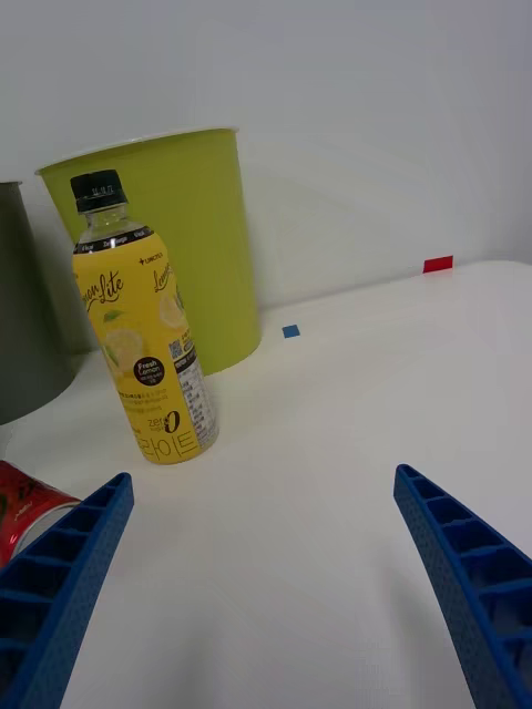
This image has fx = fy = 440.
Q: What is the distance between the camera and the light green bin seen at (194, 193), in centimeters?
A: 38.9 cm
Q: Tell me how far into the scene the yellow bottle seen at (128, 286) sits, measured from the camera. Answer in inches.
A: 10.6 in
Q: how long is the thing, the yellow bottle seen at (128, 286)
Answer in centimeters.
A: 20.4 cm
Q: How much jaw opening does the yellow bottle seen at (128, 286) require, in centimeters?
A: 6.0 cm
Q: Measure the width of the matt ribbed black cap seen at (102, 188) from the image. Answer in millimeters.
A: 28 mm
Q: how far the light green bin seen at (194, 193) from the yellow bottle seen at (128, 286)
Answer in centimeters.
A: 15.9 cm
